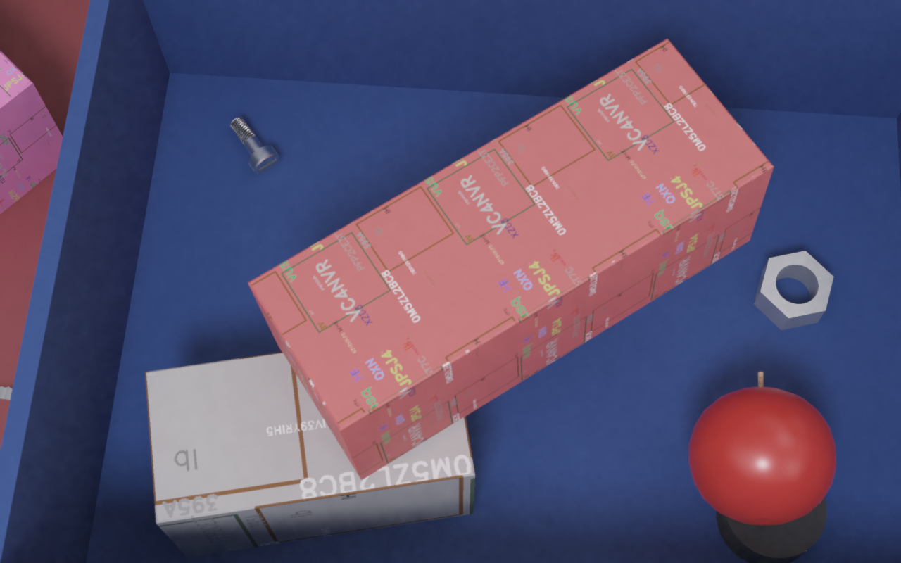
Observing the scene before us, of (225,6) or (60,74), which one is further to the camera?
(60,74)

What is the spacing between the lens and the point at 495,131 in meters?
0.73

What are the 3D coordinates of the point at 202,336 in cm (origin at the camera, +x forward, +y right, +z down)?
(69.0, -12.2, 2.7)

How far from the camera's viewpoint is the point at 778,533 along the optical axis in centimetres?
63.0

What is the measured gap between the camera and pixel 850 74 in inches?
27.44

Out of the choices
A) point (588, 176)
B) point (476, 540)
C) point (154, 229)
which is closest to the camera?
point (588, 176)

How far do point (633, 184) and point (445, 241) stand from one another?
7.8cm

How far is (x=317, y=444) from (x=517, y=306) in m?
0.12

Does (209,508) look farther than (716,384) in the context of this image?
No

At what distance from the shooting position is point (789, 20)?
0.66m

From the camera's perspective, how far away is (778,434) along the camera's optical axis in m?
0.58

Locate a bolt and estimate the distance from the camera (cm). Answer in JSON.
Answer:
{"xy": [257, 152], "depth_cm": 71.1}

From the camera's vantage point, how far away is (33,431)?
0.56 m

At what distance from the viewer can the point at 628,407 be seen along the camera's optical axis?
675 millimetres

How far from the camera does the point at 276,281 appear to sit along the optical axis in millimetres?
547

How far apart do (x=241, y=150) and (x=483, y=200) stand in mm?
214

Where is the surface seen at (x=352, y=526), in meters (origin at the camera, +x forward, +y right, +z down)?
(0.641, -0.045, 0.111)

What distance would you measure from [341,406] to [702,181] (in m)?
0.17
